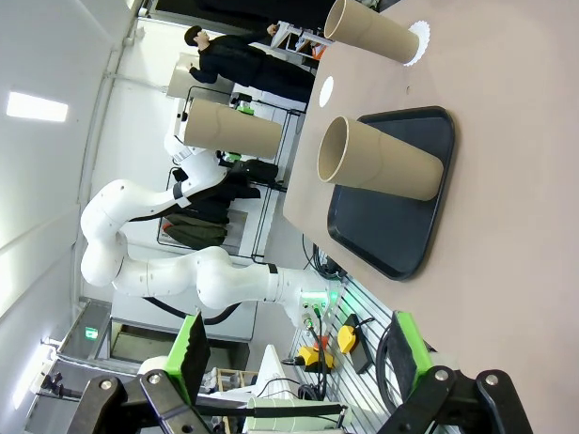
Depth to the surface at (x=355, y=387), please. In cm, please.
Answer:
76.0
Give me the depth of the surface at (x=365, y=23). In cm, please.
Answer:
48.8
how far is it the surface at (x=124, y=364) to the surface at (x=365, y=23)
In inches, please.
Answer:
195.0
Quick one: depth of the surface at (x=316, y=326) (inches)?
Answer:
37.4
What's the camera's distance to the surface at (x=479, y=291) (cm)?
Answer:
33.8
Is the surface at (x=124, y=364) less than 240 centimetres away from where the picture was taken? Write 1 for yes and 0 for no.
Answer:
0
